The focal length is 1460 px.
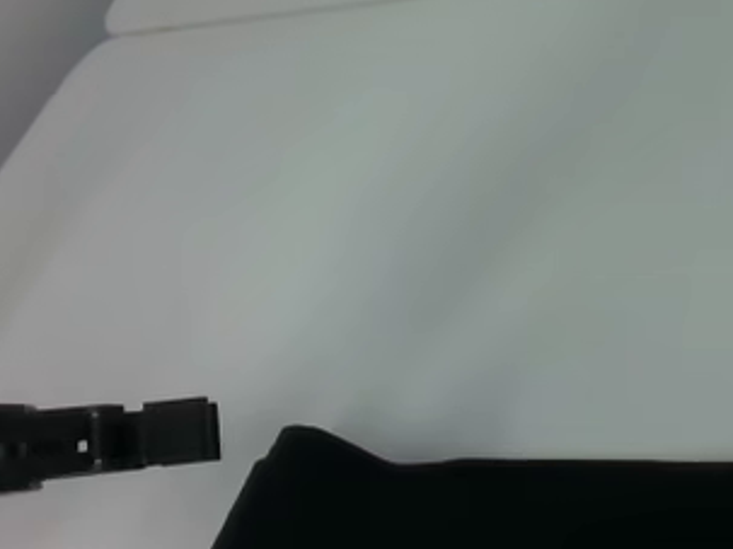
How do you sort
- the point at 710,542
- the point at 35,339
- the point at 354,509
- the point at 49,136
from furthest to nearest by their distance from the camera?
the point at 49,136 > the point at 35,339 > the point at 354,509 > the point at 710,542

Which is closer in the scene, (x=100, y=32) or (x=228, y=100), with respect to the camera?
(x=228, y=100)

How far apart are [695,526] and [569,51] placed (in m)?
0.210

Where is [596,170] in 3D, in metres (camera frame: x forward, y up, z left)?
(0.457, 0.033, -0.072)

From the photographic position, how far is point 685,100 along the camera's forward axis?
0.446 m

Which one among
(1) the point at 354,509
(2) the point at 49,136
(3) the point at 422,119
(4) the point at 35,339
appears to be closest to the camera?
(1) the point at 354,509

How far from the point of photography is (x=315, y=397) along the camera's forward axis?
19.42 inches

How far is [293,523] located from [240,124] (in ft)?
0.807

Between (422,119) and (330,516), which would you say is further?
(422,119)

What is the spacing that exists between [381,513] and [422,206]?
126 millimetres

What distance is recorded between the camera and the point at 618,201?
441 mm

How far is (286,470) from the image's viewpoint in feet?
1.548

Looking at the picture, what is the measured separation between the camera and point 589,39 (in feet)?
1.648

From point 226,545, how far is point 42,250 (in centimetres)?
29.4

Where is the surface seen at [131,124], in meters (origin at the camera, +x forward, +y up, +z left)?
(0.738, 0.074, 0.114)

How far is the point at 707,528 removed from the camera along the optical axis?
0.344 meters

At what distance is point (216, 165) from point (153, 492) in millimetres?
169

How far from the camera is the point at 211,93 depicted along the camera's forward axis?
2.279ft

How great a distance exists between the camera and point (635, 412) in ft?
1.270

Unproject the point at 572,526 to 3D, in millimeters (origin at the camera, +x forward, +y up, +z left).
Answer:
(377, -65, -53)

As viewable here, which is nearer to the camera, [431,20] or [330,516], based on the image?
[330,516]

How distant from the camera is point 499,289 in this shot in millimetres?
459

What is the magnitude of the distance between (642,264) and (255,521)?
0.477 ft
